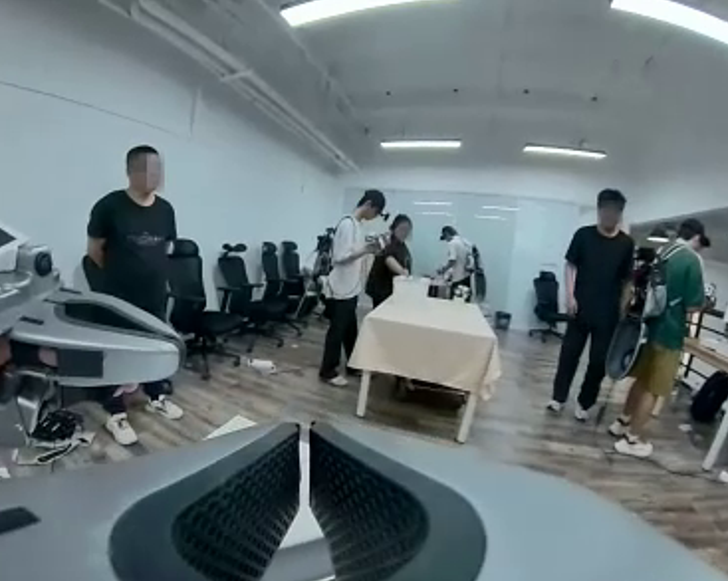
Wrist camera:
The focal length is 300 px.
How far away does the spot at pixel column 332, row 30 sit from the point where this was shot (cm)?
273.9 centimeters from the camera.

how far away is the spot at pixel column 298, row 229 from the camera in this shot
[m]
It's roughly 4.576 meters from the lens.

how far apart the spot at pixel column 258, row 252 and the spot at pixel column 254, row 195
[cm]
It's about 75.3 centimeters.

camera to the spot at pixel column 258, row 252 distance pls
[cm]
It's about 372.5 centimeters away.

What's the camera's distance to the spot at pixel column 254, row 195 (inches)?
Around 137.7 inches.

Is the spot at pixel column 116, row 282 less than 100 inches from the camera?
yes

